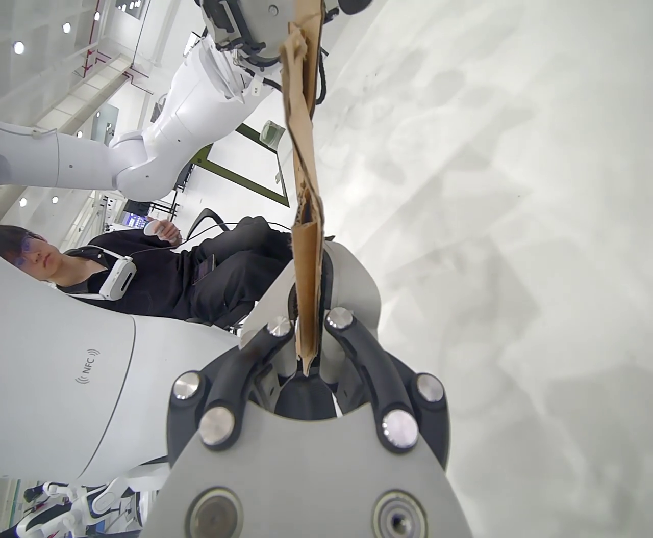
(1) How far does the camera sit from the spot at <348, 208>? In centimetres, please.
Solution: 33 centimetres
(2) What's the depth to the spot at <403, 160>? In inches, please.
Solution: 11 inches
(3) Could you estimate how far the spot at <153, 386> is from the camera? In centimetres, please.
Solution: 29 centimetres
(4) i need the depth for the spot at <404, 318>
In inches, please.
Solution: 9 inches
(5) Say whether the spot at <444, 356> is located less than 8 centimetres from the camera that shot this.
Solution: no
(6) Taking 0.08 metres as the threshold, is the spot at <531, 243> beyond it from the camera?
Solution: yes
